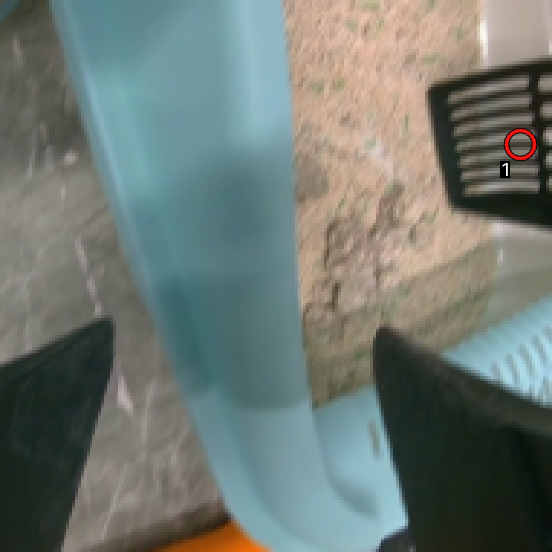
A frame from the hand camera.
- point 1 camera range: 281mm
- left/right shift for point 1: 168mm right
